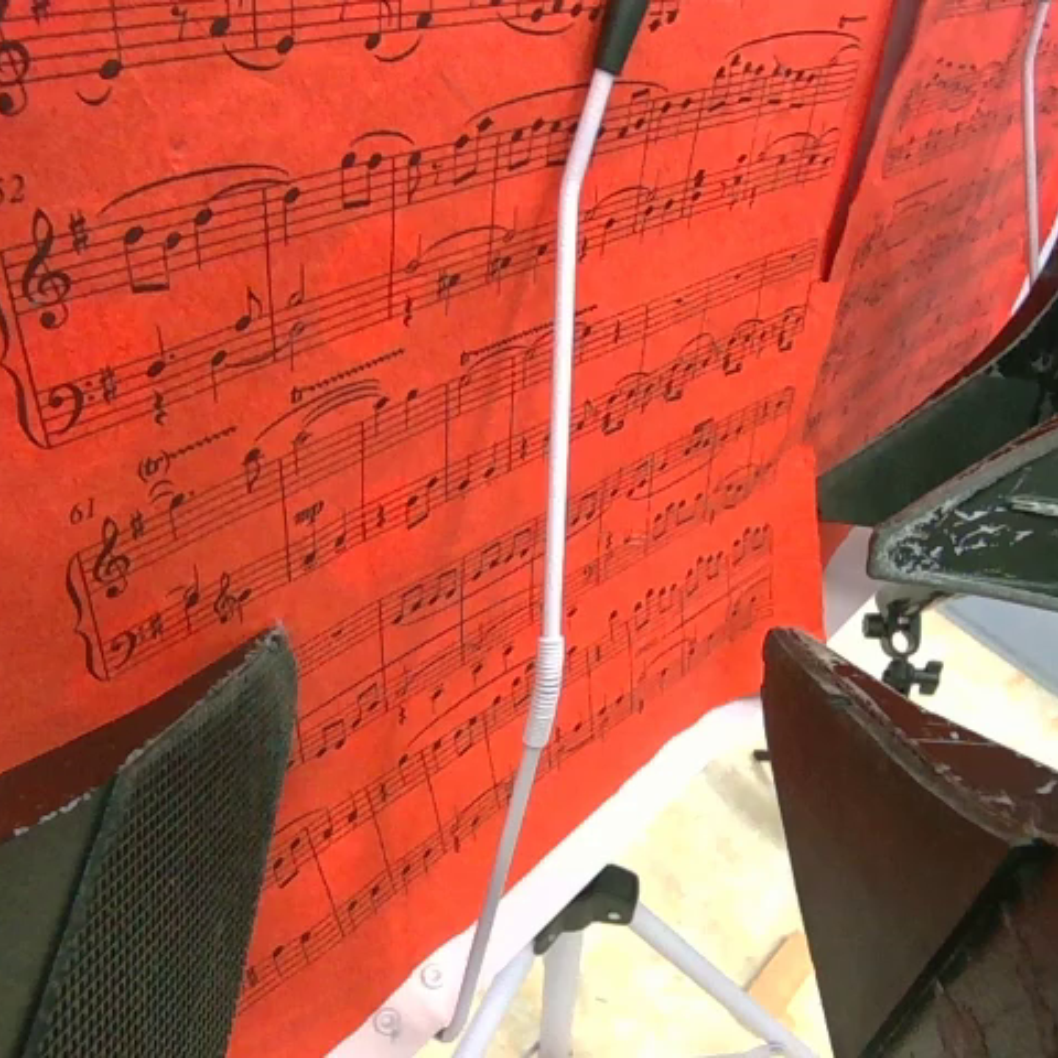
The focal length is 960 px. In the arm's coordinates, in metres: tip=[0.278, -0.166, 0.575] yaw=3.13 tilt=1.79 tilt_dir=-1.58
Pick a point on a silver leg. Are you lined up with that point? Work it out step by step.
Silver leg: pixel (646, 924)
Spot straight below the gripper: (528, 693)
Error right in the image ≈ 0.060 m
Error up in the image ≈ 0.147 m (measured in the arm's xy plane; from this camera angle, the point appears below the landing spot)
Image right, in the arm's axes = (cos(yaw), sin(yaw)) = (cos(3.13), sin(3.13)) = (-1.000, 0.012)
Image up, in the arm's axes = (-sin(yaw), cos(yaw)) = (-0.012, -1.000)
Move = error right × image right + error up × image up = 0.060 × (-1.000, 0.012) + 0.147 × (-0.012, -1.000) = (-0.062, -0.146) m
New position = tip + move = (0.278, -0.166) + (-0.062, -0.146) = (0.216, -0.312) m
Distance to move = √((-0.062)² + (-0.146)²) = 0.159 m
Lined up (within 0.02 m)? 0.159 ≥ 0.02, so no
